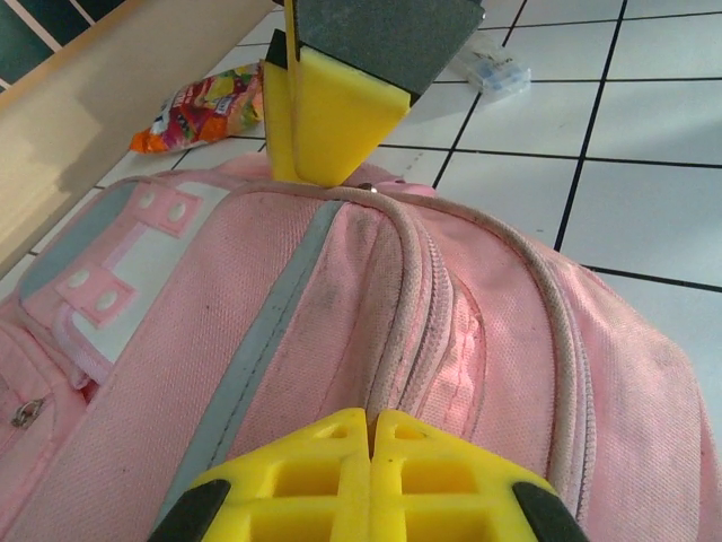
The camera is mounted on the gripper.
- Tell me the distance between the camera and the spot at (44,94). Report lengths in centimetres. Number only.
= 49
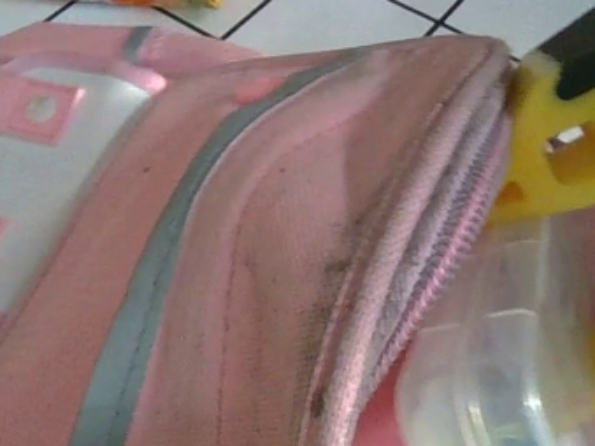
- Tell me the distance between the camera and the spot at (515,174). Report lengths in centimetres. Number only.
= 13
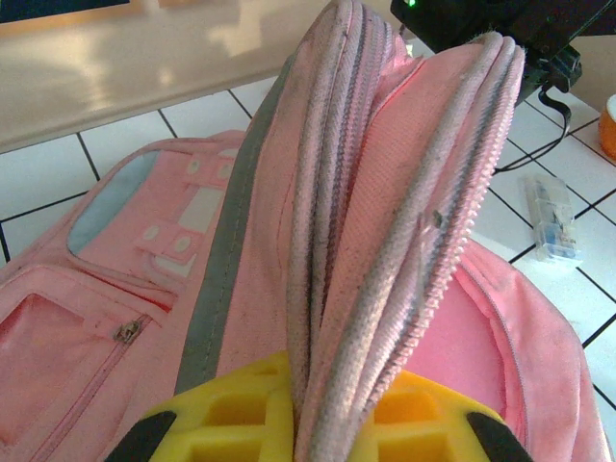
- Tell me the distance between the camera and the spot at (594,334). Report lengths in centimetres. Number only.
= 37
